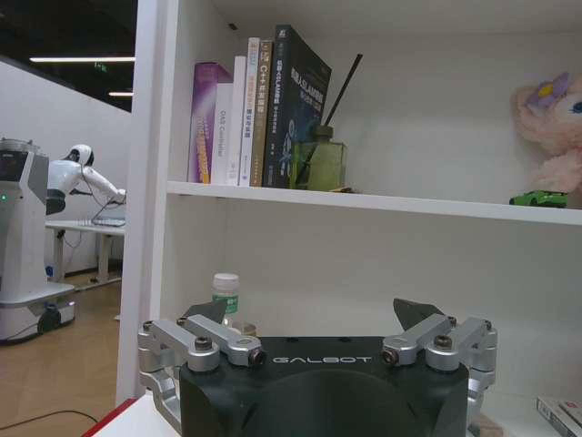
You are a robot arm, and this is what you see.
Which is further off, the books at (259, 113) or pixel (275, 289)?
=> pixel (275, 289)
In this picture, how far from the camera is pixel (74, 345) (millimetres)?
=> 2377 mm
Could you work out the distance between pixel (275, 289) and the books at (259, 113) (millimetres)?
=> 374 mm
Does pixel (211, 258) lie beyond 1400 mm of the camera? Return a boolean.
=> false
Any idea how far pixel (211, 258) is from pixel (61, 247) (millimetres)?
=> 3259 mm
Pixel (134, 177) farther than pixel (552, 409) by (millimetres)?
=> 252 mm
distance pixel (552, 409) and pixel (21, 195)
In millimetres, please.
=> 2788 mm
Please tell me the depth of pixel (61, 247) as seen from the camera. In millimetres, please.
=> 3317 mm
